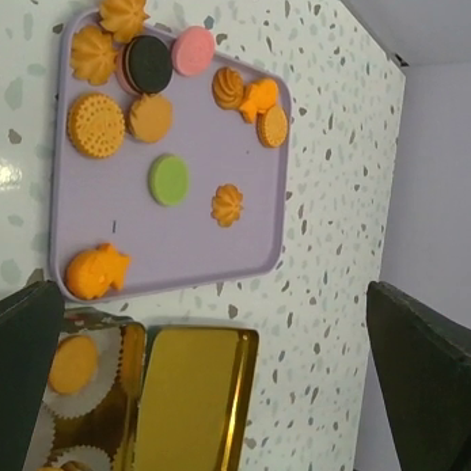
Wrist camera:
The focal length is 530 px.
Suppose a toy car drives from the orange cookie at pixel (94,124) straight to the photo's left side. Does it have to cross the middle of the photo?
A) no
B) yes
A
After giving the photo a quarter turn to the right, is the gripper above or below the orange cookie?
A) below
B) above
A
